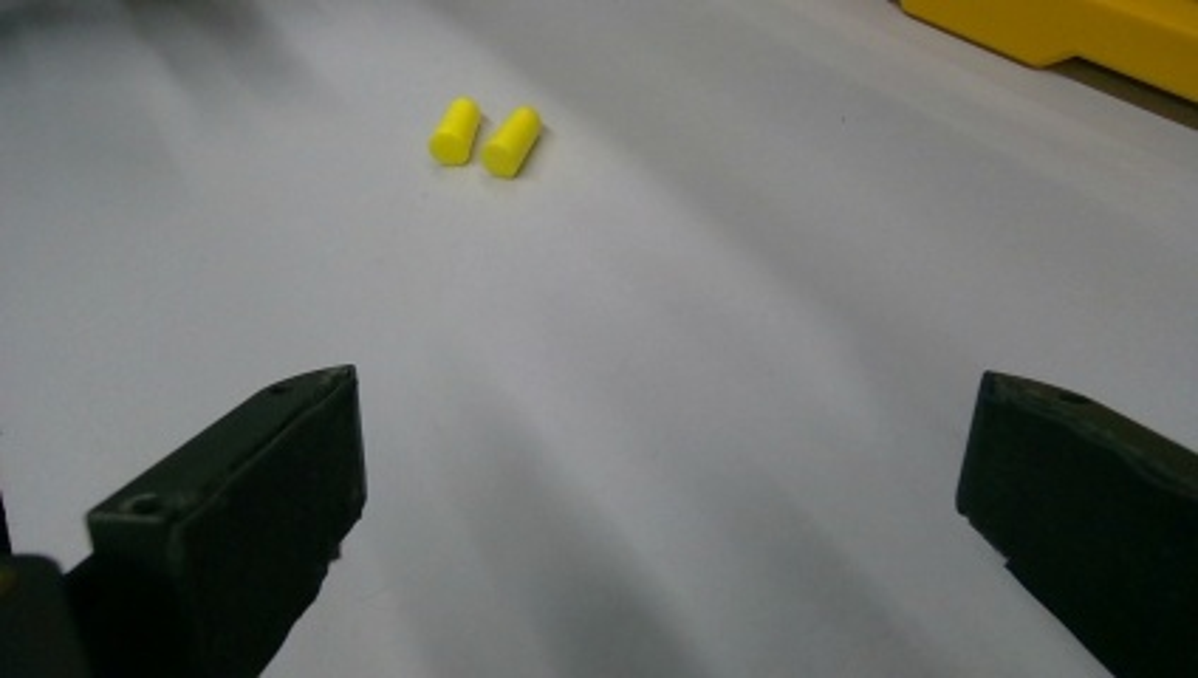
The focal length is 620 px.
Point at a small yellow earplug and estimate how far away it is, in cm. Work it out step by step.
Pixel: (504, 151)
Edge pixels: (489, 171), (538, 116)
Span in pixels = √((538 − 489)² + (171 − 116)²) = 74 px
True span ≈ 2.4 cm
Distance from the camera = focal length × true span / span in pixels = 620 × 2.4 / 74 = 20.1 cm
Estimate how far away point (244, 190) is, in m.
0.207
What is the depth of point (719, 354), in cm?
14.8
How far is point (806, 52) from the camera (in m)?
0.209
